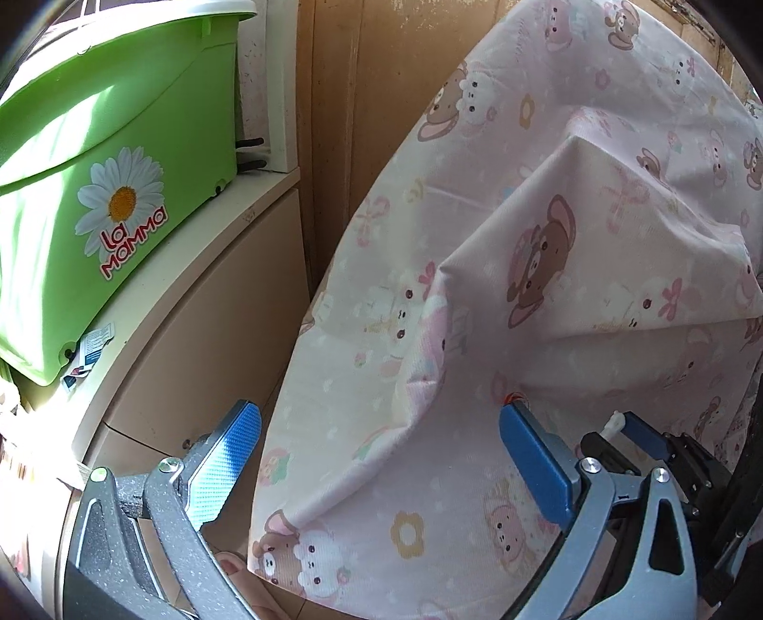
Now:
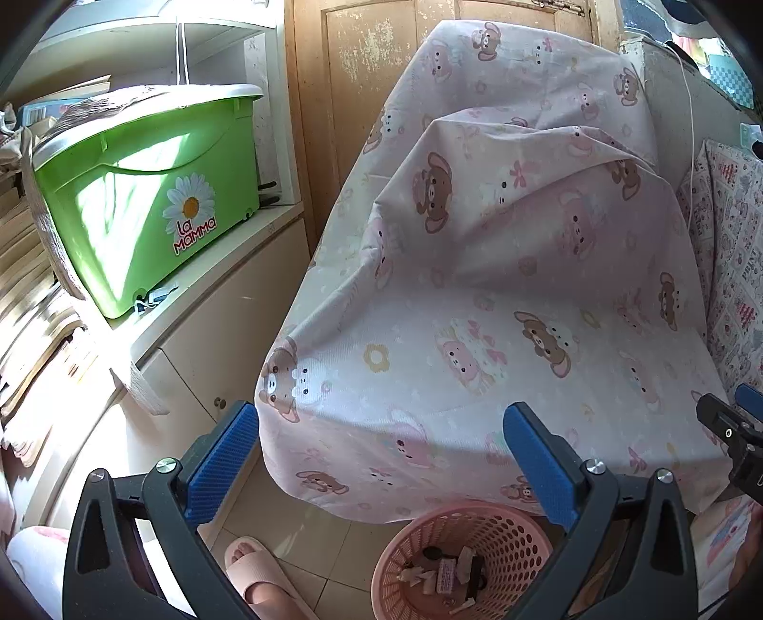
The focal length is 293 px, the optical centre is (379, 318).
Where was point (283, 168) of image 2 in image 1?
[276, 121]
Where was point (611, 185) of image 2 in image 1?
[741, 338]
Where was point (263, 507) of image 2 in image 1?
[241, 522]
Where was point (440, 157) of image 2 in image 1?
[566, 206]
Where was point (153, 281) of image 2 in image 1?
[82, 326]
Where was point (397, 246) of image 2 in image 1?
[457, 345]
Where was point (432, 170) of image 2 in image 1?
[549, 226]
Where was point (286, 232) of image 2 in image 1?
[271, 213]
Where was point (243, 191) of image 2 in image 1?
[211, 157]
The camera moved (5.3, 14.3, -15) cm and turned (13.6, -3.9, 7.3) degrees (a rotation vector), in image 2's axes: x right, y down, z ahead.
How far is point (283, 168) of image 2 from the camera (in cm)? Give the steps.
Same point in image 1: (276, 121)
Lens distortion: too large to triangulate
Estimated depth: about 52.6 cm
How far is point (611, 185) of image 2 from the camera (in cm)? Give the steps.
Same point in image 1: (741, 338)
Lens distortion: too large to triangulate
Estimated depth: about 22.0 cm
